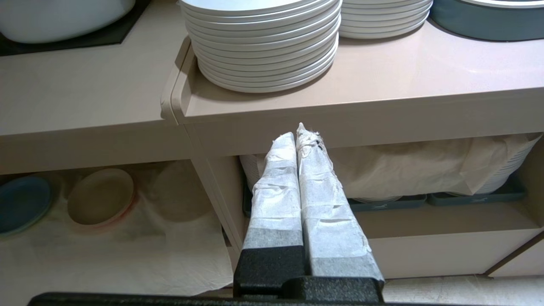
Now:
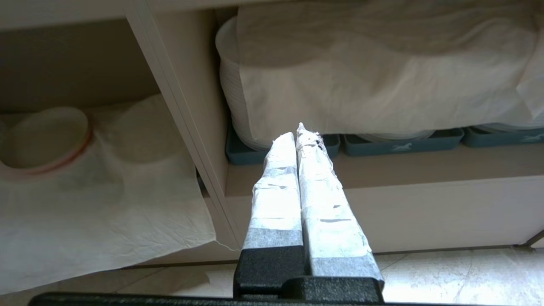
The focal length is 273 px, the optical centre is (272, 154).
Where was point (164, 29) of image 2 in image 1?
[212, 160]
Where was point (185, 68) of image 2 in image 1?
[222, 173]
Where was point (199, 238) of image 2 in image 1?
[221, 281]
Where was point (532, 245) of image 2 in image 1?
[489, 275]
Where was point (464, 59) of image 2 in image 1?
[420, 156]
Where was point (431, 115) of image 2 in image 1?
[399, 188]
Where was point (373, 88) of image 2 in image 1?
[354, 174]
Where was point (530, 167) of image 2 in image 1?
[477, 223]
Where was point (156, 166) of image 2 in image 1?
[190, 224]
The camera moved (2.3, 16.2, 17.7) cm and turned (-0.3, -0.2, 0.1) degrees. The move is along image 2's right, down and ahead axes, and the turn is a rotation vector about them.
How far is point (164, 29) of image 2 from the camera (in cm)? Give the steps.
Same point in image 1: (212, 160)
Lens distortion: small
Corrected for the turn = (212, 160) rotated by (0.3, 0.2, -0.1) degrees = (213, 159)
Shift in y = 159 - 29 = 130 px
Pixels from centre = 159 - 154 = 5 px
Depth = (focal length * move down - pixels from centre * move ahead) / shift = (273 * 16.2 - 5 * 17.7) / 130 = (4422.6 - 88.5) / 130 = 4334.1 / 130 = 33.3 cm
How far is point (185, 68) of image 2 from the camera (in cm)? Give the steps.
Same point in image 1: (222, 173)
Lens distortion: small
Corrected for the turn = (222, 173) rotated by (0.3, 0.2, -0.1) degrees = (223, 172)
Shift in y = 172 - 68 = 104 px
Pixels from centre = 172 - 154 = 18 px
Depth = (focal length * move down - pixels from centre * move ahead) / shift = (273 * 16.2 - 18 * 17.7) / 104 = (4422.6 - 318.6) / 104 = 4104 / 104 = 39.5 cm
